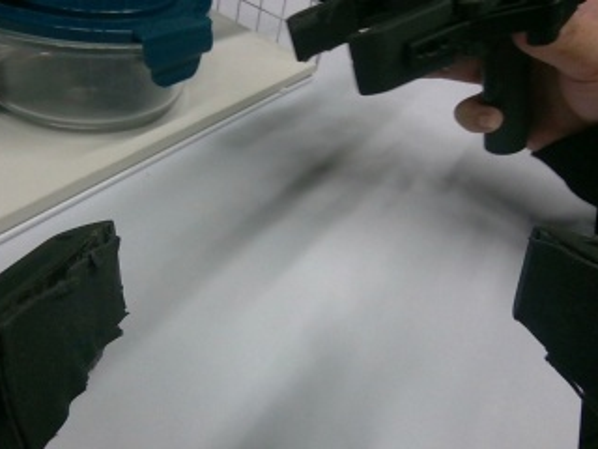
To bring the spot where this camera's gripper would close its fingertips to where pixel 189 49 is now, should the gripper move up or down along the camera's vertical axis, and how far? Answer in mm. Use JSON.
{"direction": "up", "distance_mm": 100}

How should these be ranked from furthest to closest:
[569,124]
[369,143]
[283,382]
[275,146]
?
[369,143] > [275,146] > [569,124] > [283,382]

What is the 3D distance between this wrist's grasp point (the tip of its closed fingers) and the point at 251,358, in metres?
0.09

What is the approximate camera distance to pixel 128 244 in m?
0.20

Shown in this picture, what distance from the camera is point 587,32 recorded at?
7.52 inches

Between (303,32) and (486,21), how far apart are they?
4.00 inches

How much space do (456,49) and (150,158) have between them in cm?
18.0

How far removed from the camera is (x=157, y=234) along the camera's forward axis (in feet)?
0.70

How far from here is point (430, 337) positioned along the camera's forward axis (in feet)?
0.70

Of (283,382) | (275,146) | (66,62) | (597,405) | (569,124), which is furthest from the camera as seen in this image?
(275,146)

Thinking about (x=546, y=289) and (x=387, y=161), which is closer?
(x=546, y=289)

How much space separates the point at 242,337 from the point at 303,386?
0.115 feet

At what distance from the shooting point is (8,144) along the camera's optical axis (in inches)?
8.31

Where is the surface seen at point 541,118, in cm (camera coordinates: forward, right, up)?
(25.4, 14.8, 6.5)

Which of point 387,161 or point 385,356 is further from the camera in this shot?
point 387,161

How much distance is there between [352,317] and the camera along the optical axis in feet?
0.69

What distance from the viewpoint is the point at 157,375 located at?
0.540 ft

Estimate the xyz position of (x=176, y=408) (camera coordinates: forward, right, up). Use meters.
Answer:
(0.158, -0.049, -0.073)

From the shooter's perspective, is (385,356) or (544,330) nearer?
(544,330)

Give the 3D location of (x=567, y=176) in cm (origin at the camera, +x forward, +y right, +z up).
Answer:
(27.0, 17.4, 3.1)

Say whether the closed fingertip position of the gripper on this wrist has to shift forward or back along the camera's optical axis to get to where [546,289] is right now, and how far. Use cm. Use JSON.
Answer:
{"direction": "back", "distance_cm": 3.0}

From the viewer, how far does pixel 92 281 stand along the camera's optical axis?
0.230 feet

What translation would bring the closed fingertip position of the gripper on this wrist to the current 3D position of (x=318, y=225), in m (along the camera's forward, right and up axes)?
(0.137, 0.007, 0.007)

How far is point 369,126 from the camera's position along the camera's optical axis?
0.35 m

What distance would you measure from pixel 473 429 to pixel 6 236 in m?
0.23

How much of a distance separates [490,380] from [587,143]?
0.15 meters

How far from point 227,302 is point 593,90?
221mm
